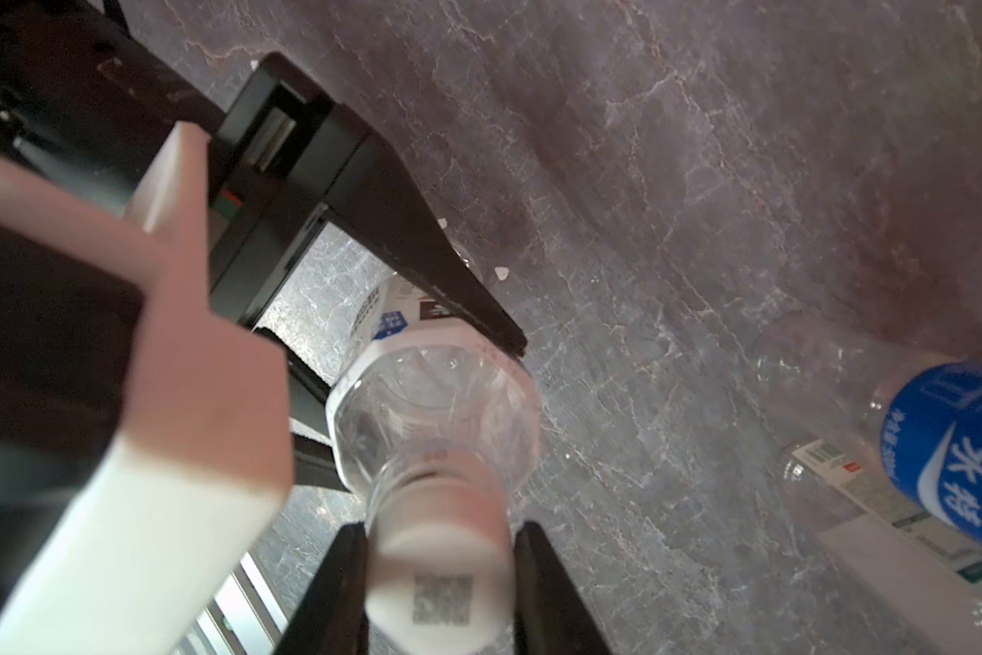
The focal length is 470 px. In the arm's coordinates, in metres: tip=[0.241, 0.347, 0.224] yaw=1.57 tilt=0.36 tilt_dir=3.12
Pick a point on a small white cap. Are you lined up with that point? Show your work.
Small white cap: at (441, 601)
Going straight down, the gripper lands at: (441, 553)
Error right in the picture ≈ 0.000 m
Error up in the picture ≈ -0.002 m
Picture right, in the arm's axes = (cos(yaw), sin(yaw)) = (cos(1.57), sin(1.57)) = (0.001, 1.000)
Picture up, in the arm's axes = (-sin(yaw), cos(yaw)) = (-1.000, 0.001)
Move = error right * picture right + error up * picture up = 0.000 * (0.001, 1.000) + (-0.002) * (-1.000, 0.001) = (0.002, 0.000) m
Goal = tip + move = (0.241, 0.347) + (0.002, 0.000) = (0.243, 0.347) m
Distance to move = sqrt(0.002^2 + 0.000^2) = 0.002 m
Lined up (within 0.02 m)? 0.002 < 0.02, so yes
